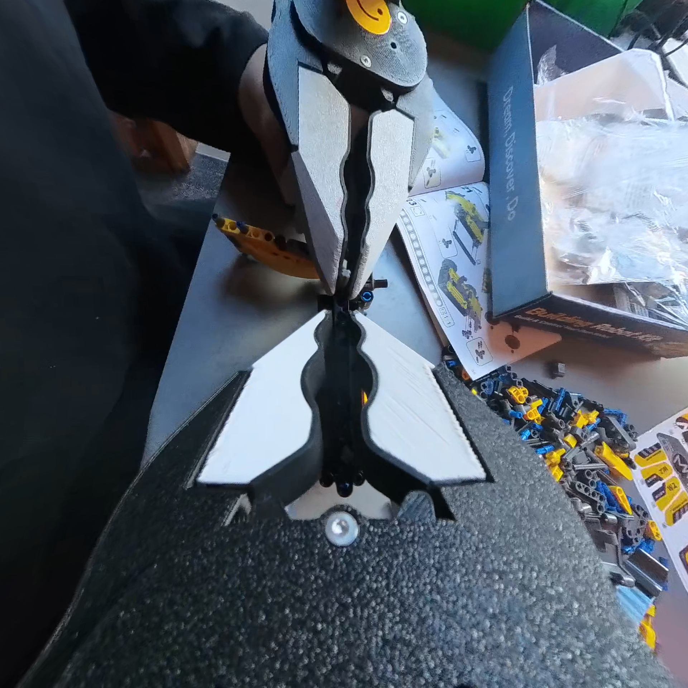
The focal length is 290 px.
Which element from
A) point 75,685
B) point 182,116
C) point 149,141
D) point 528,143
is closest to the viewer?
point 75,685

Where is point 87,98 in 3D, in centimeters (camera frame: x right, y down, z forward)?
(-11.9, -11.4, 13.4)

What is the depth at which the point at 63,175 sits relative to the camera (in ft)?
0.40

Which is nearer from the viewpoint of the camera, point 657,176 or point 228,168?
point 228,168

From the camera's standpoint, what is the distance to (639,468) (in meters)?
0.27

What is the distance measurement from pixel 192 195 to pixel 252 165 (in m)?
0.88

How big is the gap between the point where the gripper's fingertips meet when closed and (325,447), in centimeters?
6.6

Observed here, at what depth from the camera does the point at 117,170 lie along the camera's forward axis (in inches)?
6.27

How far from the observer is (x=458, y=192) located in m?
0.29

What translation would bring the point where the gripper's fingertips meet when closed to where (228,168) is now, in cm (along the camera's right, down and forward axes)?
(-9.9, -13.6, 9.4)

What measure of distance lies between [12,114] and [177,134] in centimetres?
99.3

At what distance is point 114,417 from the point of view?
0.537ft

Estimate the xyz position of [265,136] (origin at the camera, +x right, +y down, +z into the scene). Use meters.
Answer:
(-0.046, -0.122, 0.169)

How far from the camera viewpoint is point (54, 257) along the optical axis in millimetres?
116

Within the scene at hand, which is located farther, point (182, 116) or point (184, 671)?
point (182, 116)

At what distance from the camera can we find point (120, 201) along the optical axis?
0.524ft

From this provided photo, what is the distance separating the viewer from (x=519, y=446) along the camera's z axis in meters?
0.07

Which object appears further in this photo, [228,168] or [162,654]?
[228,168]

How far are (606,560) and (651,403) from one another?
163 mm

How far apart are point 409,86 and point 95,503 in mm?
282

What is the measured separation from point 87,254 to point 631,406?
44.2 centimetres

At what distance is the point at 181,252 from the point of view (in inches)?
10.82

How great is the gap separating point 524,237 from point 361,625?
27.8cm

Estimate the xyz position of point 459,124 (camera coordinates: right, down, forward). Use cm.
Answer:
(12.1, -22.9, 30.2)

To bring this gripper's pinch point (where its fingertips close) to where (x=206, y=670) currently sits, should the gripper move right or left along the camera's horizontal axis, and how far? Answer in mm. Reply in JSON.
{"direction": "left", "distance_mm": 17}

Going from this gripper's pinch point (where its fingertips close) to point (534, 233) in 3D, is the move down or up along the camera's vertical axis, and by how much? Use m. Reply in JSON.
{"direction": "up", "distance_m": 0.074}

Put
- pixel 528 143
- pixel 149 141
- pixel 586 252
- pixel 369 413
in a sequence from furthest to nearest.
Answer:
pixel 149 141
pixel 586 252
pixel 528 143
pixel 369 413
